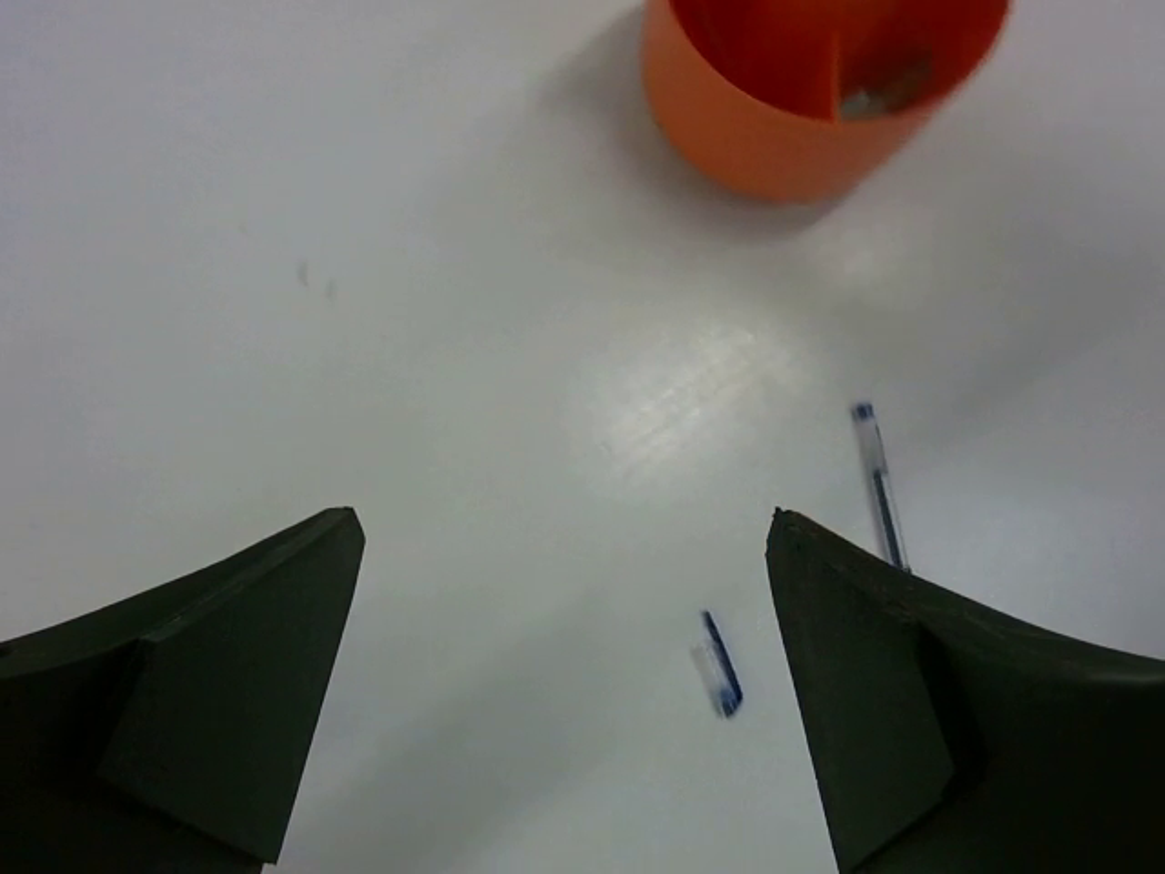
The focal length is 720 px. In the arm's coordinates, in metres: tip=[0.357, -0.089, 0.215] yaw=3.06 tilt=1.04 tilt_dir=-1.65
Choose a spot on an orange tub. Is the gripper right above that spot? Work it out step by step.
Orange tub: pixel (827, 91)
Going straight down, the gripper lands at: (572, 547)
Error right in the picture: about 0.113 m
Error up in the picture: about 0.196 m
Picture right, in the arm's axes = (cos(yaw), sin(yaw)) = (cos(3.06), sin(3.06)) = (-0.997, 0.082)
Picture up, in the arm's axes = (-sin(yaw), cos(yaw)) = (-0.082, -0.997)
Move = error right * picture right + error up * picture up = 0.113 * (-0.997, 0.082) + 0.196 * (-0.082, -0.997) = (-0.129, -0.186) m
Target = tip + move = (0.357, -0.089) + (-0.129, -0.186) = (0.228, -0.275) m
Distance to move = sqrt((-0.129)^2 + (-0.186)^2) = 0.226 m
Lined up (within 0.02 m)? 0.226 >= 0.02, so no
